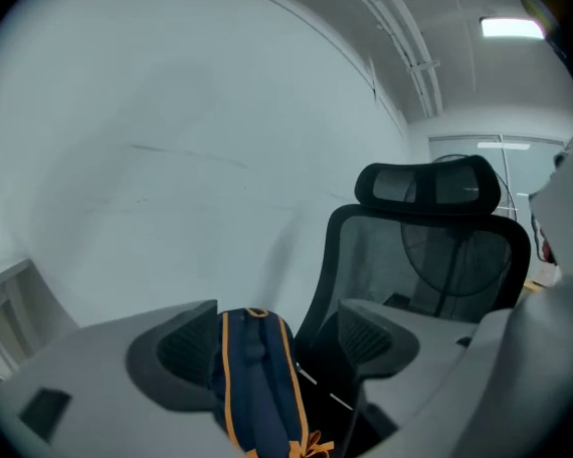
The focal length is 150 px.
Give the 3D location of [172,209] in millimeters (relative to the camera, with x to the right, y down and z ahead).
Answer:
(-283, -49, 318)

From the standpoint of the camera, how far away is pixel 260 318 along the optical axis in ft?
1.055

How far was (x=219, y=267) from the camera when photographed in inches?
16.28

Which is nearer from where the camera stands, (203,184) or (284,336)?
(284,336)

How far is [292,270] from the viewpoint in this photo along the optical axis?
23.31 inches

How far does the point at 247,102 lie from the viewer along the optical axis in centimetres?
38.8

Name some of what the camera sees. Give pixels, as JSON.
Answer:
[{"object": "backpack", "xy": [258, 394]}]

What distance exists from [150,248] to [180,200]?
0.145 metres

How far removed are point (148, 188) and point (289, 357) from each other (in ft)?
1.668

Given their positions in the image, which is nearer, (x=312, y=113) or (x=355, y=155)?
(x=312, y=113)

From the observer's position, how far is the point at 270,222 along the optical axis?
1.652 feet

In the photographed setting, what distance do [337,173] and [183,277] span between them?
2.456 feet

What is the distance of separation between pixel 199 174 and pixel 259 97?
33.5 centimetres

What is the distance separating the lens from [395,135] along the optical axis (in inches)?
50.65

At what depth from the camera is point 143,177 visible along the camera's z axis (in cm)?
26.1

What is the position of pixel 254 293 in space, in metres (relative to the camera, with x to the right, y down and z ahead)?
(-0.109, 0.229, 0.500)

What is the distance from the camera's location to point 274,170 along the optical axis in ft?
1.594

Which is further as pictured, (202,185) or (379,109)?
(379,109)
